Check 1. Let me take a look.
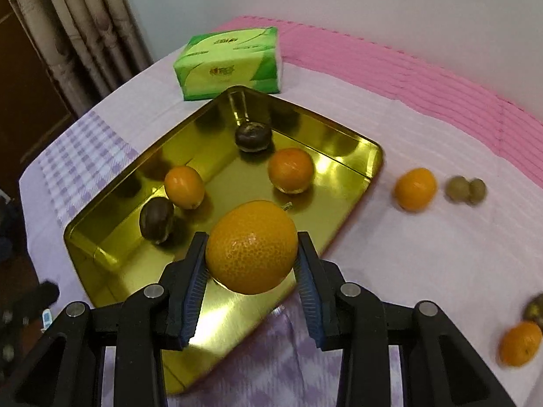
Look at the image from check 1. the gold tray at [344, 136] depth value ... 21.6 centimetres
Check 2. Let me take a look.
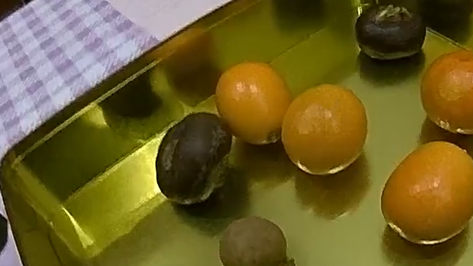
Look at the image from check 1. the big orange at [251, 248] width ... 3.6 centimetres
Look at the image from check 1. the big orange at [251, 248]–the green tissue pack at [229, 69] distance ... 26.6 centimetres
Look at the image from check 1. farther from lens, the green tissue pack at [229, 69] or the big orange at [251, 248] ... the green tissue pack
